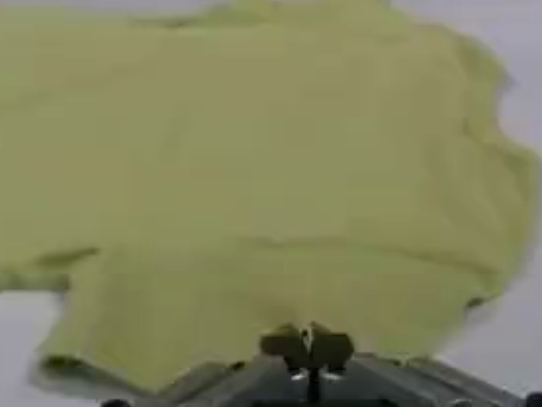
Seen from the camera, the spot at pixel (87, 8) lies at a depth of 65.4cm.
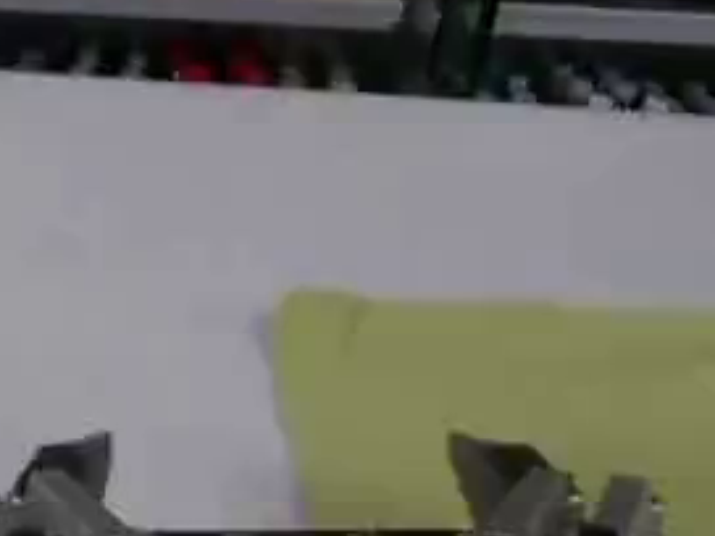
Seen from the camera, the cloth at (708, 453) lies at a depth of 35.3cm.
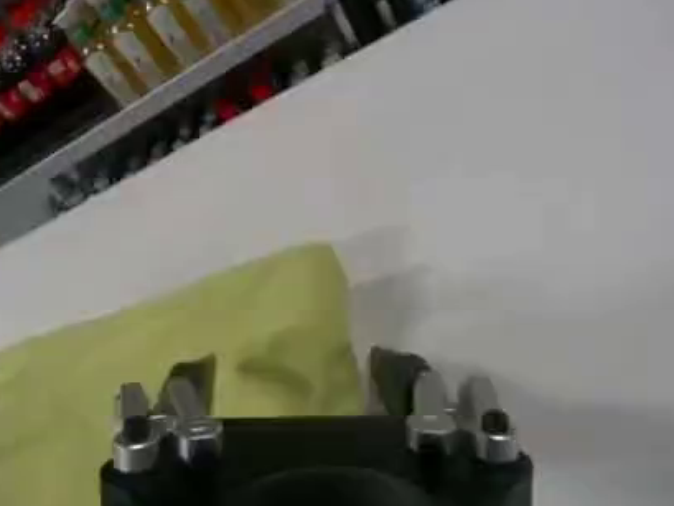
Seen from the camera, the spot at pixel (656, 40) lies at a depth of 29.2cm.
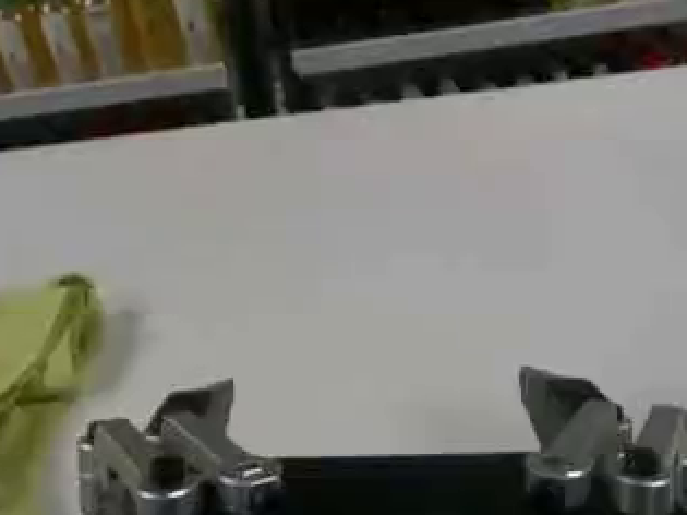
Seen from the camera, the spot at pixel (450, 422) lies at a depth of 30.9cm.
